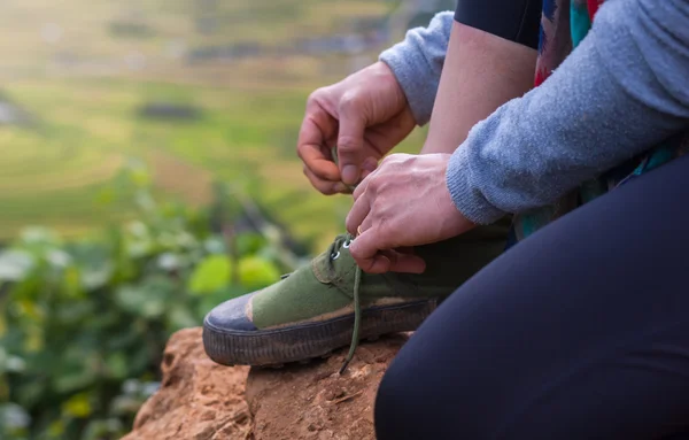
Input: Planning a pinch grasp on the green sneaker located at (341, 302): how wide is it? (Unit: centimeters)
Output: 9.6
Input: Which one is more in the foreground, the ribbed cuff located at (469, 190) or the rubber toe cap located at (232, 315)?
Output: ribbed cuff
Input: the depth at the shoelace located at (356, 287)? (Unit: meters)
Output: 1.142
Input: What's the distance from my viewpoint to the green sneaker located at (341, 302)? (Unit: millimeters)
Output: 1160
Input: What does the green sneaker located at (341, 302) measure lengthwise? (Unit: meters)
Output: 0.274
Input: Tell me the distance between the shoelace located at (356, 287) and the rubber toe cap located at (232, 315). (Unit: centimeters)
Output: 11.7
